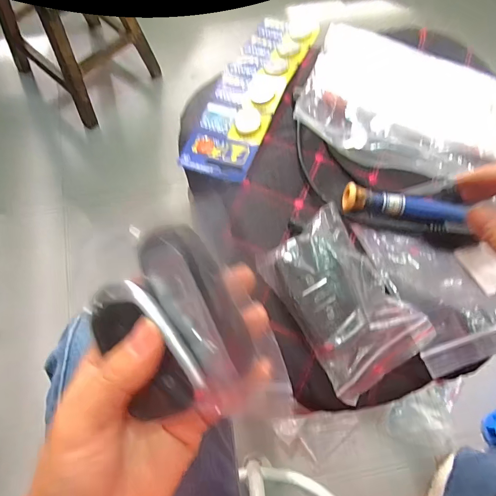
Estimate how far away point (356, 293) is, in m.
0.21
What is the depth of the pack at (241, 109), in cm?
29.5
